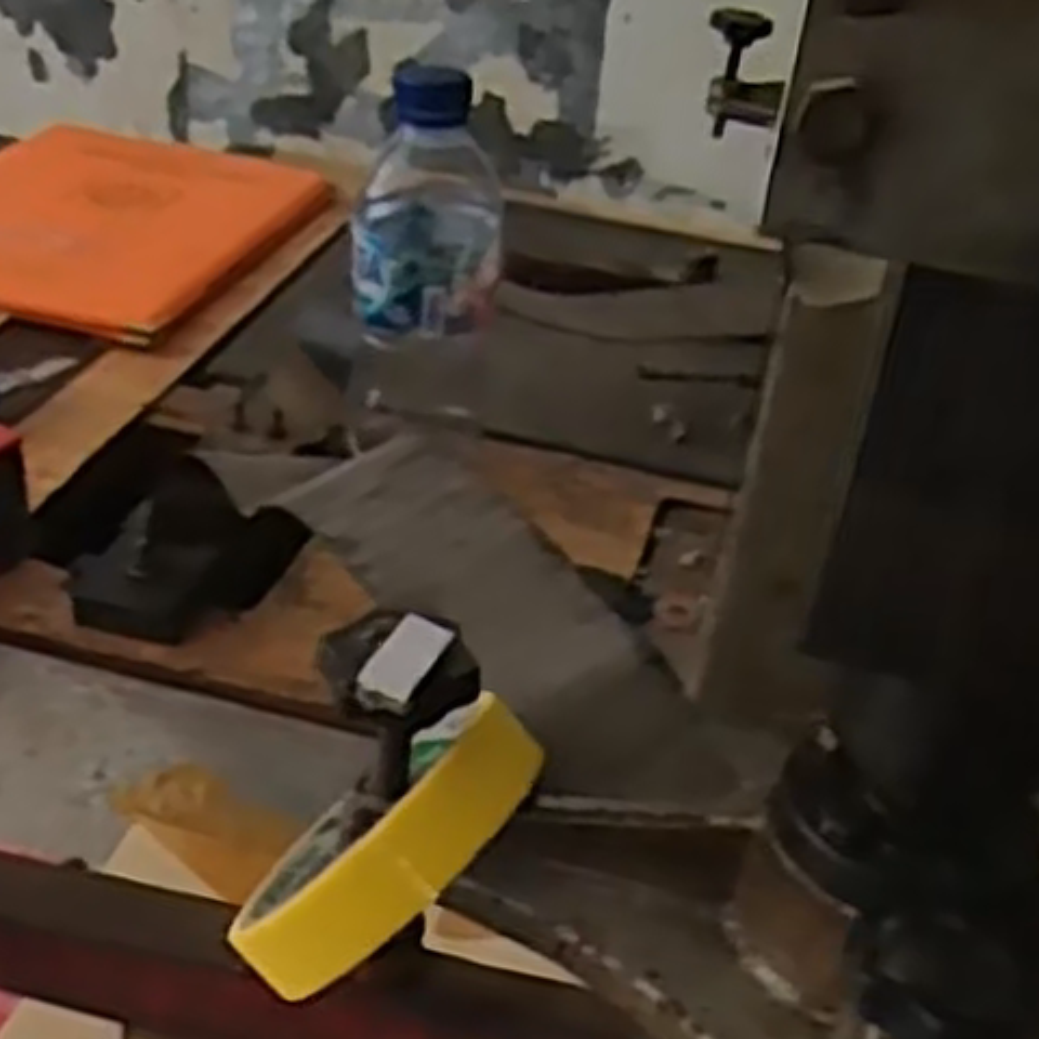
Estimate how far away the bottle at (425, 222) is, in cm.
69.1
